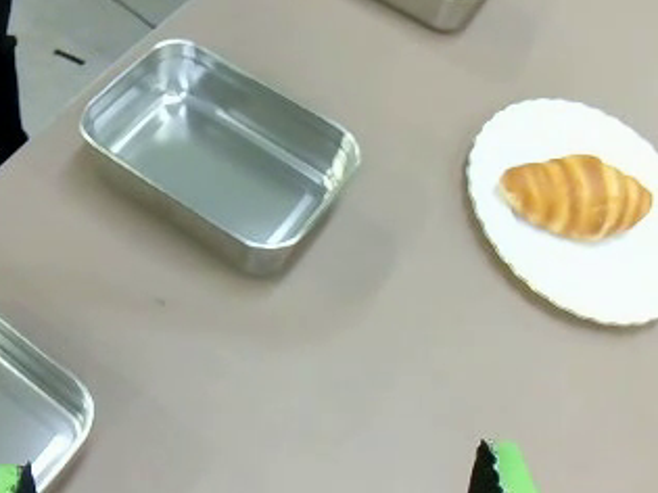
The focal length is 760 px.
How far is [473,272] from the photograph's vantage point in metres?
0.580

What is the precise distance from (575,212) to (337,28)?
0.902 ft

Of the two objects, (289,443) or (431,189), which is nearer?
(289,443)

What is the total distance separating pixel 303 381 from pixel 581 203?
0.267m

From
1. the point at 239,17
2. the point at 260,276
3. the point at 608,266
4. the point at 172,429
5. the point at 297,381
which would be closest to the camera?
the point at 172,429

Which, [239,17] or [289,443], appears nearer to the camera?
[289,443]

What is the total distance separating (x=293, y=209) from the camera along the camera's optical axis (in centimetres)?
57.3

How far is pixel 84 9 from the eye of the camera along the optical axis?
6.106 feet

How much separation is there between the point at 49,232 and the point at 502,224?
1.141 ft

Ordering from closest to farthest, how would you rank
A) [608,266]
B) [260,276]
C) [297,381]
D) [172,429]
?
1. [172,429]
2. [297,381]
3. [260,276]
4. [608,266]

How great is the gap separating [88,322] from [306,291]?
15.5cm

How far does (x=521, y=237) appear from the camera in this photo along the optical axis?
59.6cm

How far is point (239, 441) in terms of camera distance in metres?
0.474

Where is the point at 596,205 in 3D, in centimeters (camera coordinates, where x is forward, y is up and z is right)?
(58.9, 3.3, 21.7)

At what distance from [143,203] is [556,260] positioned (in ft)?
1.068

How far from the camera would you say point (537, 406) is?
533 mm

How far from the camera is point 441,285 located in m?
0.568

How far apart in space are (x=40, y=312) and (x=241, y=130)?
0.700 ft

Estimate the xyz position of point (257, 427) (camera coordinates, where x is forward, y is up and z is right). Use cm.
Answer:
(48.1, -11.7, -4.4)

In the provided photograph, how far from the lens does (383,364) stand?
0.524m

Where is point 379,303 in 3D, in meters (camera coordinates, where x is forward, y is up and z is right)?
(0.549, -0.041, 0.037)

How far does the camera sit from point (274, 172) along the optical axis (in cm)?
58.5

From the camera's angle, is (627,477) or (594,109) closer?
(627,477)
